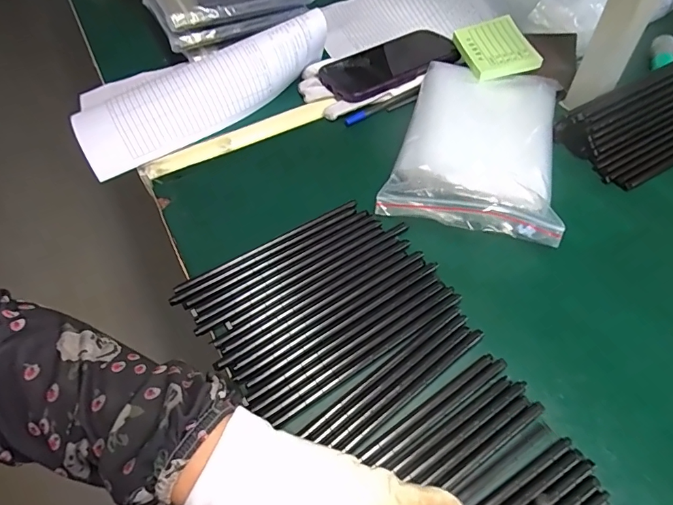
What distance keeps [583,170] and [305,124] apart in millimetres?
289

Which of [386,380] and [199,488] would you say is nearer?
[199,488]

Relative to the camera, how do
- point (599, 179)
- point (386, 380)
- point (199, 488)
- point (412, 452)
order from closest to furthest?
point (199, 488) → point (412, 452) → point (386, 380) → point (599, 179)

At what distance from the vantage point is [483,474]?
0.873 feet

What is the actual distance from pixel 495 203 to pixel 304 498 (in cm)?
25.1

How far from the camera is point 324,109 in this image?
0.495 meters

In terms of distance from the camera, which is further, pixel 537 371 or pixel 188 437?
pixel 537 371

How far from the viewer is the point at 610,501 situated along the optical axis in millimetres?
256

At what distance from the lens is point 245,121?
0.501 meters

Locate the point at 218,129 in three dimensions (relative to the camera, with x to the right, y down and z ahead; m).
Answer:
(-0.131, -0.136, 0.485)

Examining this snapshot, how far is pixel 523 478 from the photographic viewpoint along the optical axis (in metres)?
0.264

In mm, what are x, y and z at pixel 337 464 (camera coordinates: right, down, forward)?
(1, 120, 249)

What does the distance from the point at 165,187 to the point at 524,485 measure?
1.270ft

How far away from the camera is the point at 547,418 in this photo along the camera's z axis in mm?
286

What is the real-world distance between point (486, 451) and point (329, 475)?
4.01 inches

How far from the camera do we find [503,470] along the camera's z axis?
0.875ft

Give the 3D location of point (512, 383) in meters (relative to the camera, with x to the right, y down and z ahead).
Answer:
(0.120, 0.089, 0.300)

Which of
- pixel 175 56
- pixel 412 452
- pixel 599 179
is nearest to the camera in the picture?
pixel 412 452

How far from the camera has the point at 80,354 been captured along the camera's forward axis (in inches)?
9.73

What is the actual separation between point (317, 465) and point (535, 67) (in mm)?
452

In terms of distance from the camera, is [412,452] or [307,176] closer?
[412,452]

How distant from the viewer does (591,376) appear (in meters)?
0.305

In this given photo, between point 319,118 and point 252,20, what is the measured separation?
7.76 inches
